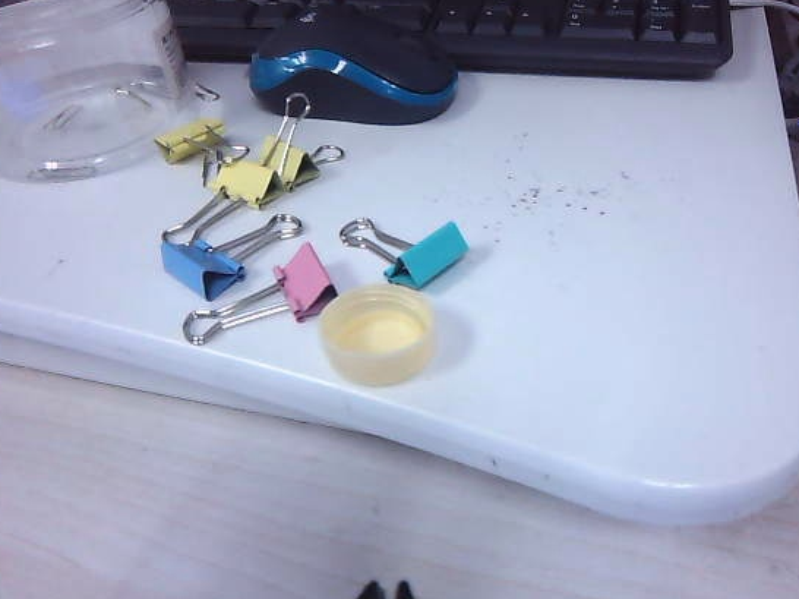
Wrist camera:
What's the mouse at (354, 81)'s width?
1.9 in
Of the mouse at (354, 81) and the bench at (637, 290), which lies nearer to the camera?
The bench
